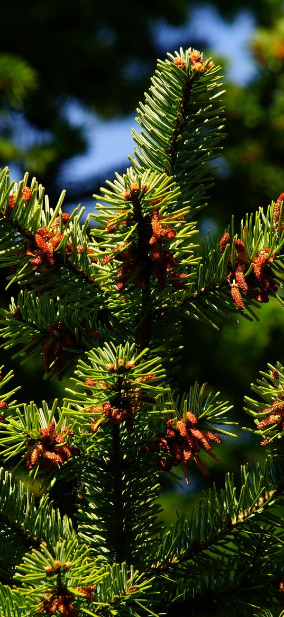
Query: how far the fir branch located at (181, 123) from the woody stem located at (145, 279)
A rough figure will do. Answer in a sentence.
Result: The distance separating the fir branch located at (181, 123) and the woody stem located at (145, 279) is roughly 0.10 m.
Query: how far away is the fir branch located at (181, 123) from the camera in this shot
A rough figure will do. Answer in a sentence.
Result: The depth of the fir branch located at (181, 123) is 0.54 m.
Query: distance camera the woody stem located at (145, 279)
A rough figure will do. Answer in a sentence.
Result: The camera sees the woody stem located at (145, 279) at a depth of 0.49 m.
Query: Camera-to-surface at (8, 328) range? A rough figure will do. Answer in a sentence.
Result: Along the camera's viewing axis, the surface at (8, 328) is 0.54 m out.
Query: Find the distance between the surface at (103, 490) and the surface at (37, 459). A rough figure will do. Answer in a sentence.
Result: The segment joining the surface at (103, 490) and the surface at (37, 459) has a length of 0.05 m.
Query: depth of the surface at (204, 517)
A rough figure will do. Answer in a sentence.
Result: Seen from the camera, the surface at (204, 517) lies at a depth of 0.52 m.
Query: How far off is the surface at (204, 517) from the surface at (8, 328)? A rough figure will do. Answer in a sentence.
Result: The real-world distance between the surface at (8, 328) and the surface at (204, 517) is approximately 0.15 m.
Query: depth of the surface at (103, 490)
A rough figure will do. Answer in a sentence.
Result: Seen from the camera, the surface at (103, 490) lies at a depth of 0.52 m.
